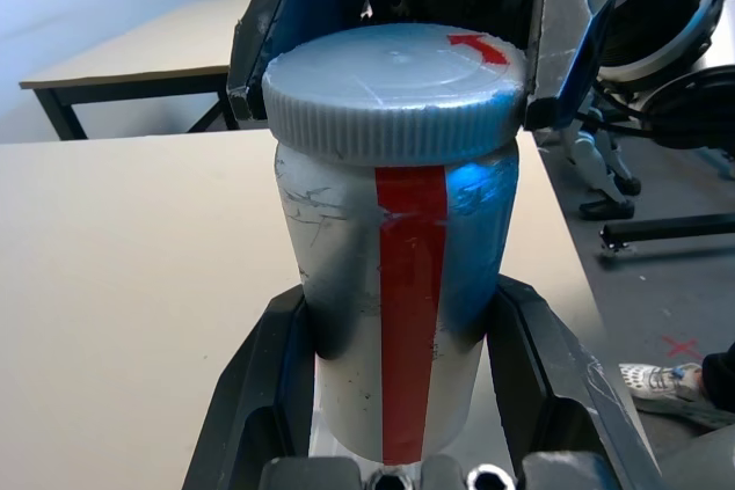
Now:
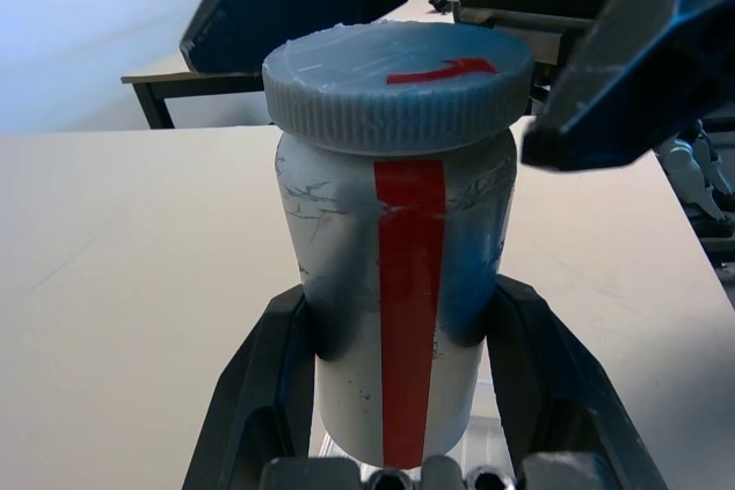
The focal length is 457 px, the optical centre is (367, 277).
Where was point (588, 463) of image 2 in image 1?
on the gripper
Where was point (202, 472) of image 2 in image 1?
on the gripper
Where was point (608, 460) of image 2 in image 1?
on the gripper
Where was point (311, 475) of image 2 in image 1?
on the gripper
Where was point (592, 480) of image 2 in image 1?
on the gripper
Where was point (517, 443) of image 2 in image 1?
on the gripper
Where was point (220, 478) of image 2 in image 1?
on the gripper
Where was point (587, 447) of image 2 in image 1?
on the gripper
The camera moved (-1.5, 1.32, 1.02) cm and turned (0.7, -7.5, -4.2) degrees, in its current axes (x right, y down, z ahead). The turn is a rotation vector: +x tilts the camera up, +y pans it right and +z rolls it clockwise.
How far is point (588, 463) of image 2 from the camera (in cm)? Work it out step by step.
Same point in image 1: it moves with the camera, so can't triangulate
Estimated depth ≈ 6.1 cm
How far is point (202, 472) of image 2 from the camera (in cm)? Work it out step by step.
Same point in image 1: it moves with the camera, so can't triangulate
Estimated depth ≈ 6.9 cm
